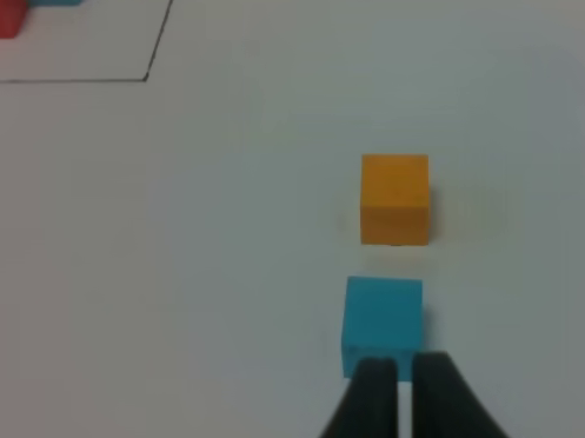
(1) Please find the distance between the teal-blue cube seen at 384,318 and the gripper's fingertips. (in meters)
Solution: 0.252
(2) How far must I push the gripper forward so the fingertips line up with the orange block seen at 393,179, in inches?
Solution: 11.8
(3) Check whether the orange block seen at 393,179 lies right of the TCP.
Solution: Yes
